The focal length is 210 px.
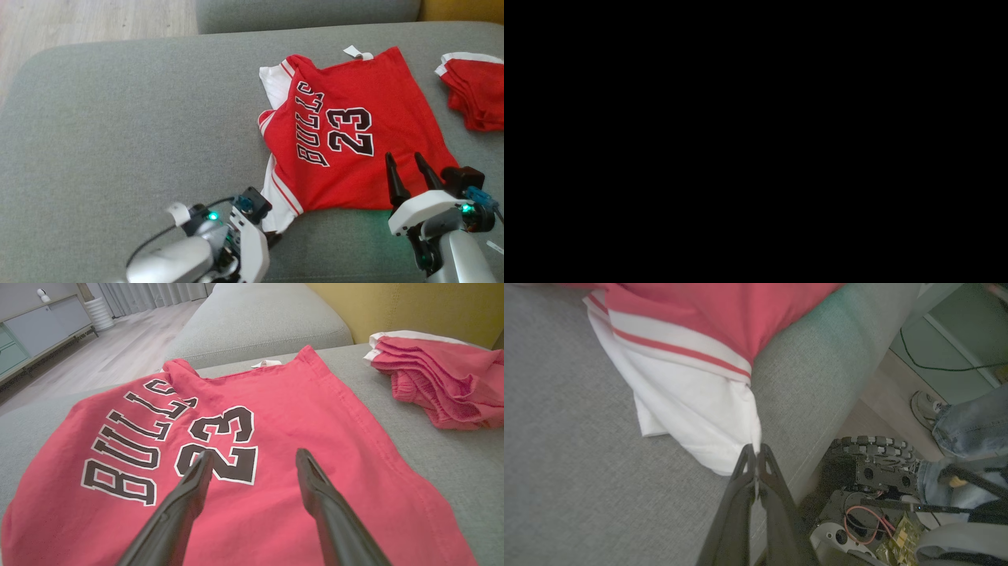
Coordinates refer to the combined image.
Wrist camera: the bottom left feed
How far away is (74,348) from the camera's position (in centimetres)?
244.0

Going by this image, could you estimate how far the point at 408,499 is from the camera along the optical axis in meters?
0.136

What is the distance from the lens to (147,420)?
227 millimetres

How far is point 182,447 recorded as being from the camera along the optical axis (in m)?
0.213

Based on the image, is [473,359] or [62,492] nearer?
[62,492]

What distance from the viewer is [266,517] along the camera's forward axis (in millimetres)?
154

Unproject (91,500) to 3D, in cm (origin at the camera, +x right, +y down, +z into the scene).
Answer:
(-13.4, 6.4, 16.2)

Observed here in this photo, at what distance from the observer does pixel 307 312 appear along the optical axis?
0.630 metres

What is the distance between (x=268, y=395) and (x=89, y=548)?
23.3 centimetres

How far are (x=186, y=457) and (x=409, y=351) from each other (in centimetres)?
25.8

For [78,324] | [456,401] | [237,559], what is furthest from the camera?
[78,324]

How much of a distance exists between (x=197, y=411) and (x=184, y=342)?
0.454m

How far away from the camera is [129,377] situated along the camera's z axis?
1423mm

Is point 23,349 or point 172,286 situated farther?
point 172,286

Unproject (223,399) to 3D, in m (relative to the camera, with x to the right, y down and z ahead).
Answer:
(-0.036, -0.031, 0.257)

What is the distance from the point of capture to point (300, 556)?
0.134 meters

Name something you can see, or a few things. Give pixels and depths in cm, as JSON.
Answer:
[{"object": "red cloth", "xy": [275, 506], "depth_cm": 15.9}]

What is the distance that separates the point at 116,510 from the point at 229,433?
12.5 centimetres
